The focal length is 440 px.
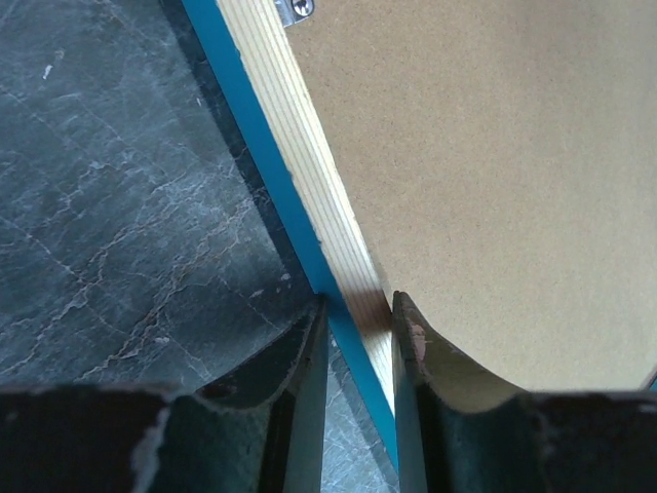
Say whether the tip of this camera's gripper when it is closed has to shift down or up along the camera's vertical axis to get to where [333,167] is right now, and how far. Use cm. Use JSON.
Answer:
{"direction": "up", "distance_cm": 4.2}

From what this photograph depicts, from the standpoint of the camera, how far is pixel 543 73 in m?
0.188

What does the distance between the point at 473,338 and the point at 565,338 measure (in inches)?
2.92

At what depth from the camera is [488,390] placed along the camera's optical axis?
69 mm

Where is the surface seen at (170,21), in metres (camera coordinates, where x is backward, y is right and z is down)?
(-0.119, -0.041, -0.059)

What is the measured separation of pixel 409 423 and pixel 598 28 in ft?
0.708

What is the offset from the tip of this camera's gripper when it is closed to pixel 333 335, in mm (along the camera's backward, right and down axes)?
(-9, -9, 12)

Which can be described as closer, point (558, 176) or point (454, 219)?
point (454, 219)

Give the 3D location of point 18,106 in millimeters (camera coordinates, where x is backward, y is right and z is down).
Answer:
(-105, -69, -32)

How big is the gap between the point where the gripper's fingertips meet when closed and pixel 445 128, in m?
0.074

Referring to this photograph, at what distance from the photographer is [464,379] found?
7.7cm

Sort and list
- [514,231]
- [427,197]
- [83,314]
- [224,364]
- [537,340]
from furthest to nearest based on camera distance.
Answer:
1. [537,340]
2. [514,231]
3. [427,197]
4. [224,364]
5. [83,314]

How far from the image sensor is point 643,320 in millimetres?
276

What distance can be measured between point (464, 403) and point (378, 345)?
3.49 inches

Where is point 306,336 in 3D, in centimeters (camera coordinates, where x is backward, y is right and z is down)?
(-10.3, -0.5, 2.1)

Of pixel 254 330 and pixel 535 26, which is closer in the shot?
pixel 254 330

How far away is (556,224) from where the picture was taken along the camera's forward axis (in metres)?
0.210

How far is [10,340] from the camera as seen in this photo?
0.364 feet

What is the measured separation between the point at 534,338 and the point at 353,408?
104 mm

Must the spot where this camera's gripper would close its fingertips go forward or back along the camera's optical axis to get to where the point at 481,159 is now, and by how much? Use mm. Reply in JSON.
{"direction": "forward", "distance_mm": 29}

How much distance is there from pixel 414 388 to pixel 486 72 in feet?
0.459

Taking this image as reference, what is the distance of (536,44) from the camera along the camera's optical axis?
183mm

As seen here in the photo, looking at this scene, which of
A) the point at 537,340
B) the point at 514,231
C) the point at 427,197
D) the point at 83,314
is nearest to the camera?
the point at 83,314

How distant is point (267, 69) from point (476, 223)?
106 millimetres

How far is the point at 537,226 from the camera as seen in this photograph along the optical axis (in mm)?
202

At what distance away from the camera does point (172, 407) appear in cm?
3.6

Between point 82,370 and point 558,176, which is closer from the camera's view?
point 82,370
